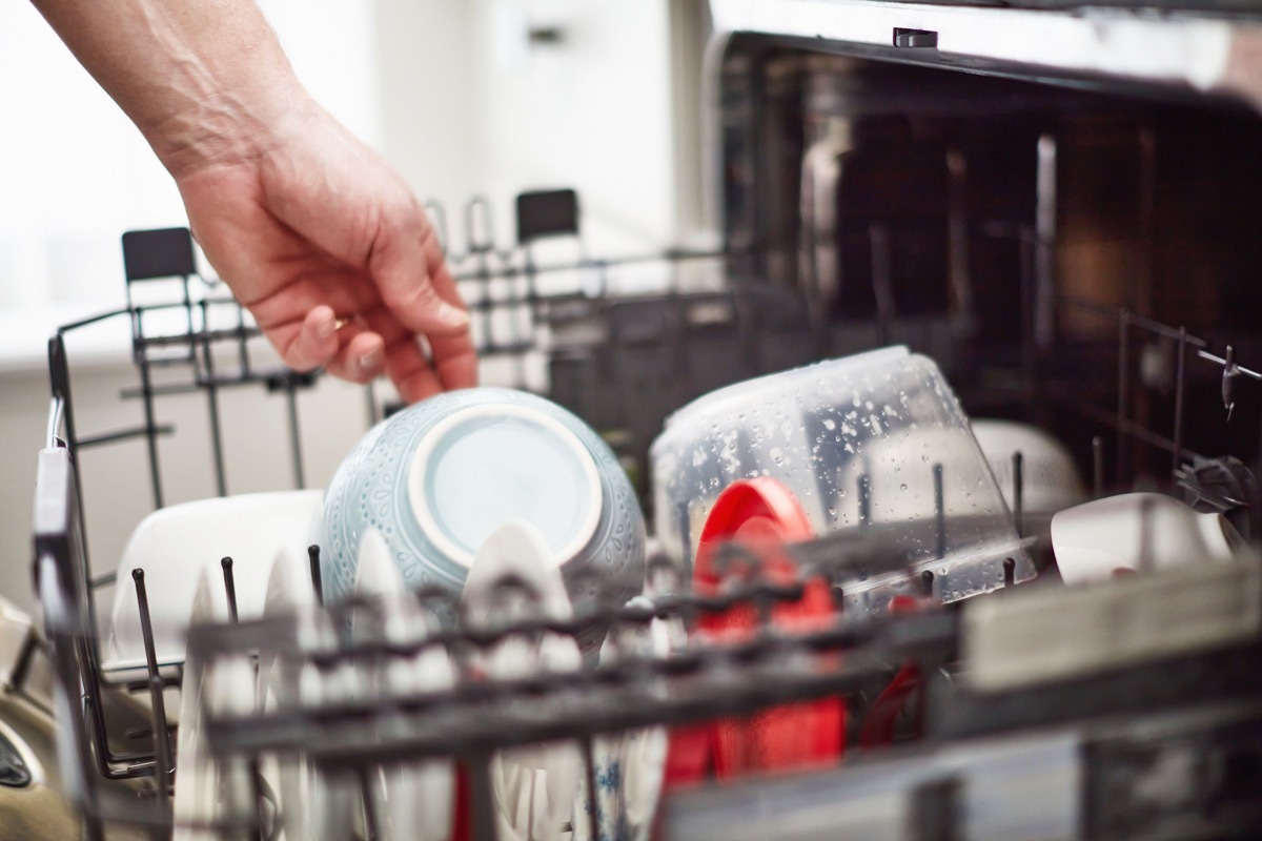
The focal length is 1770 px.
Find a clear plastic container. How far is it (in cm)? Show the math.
Pixel: (847, 468)
Edges: (669, 423), (1010, 517)
Size in the image = sqrt((1010 - 669)^2 + (517 - 423)^2) = 354 px
Actual size: about 17.6 cm
Depth = focal length * actual size / size in the image = 1770 * 17.6 / 354 = 88.0 cm
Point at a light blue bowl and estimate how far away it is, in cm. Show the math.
Pixel: (481, 489)
Edges: (327, 492), (635, 497)
Size in the image = sqrt((635 - 327)^2 + (497 - 492)^2) = 308 px
Actual size: about 14.5 cm
Depth = focal length * actual size / size in the image = 1770 * 14.5 / 308 = 83.3 cm
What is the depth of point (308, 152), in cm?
101.7
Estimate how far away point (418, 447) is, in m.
0.83
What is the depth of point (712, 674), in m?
0.64
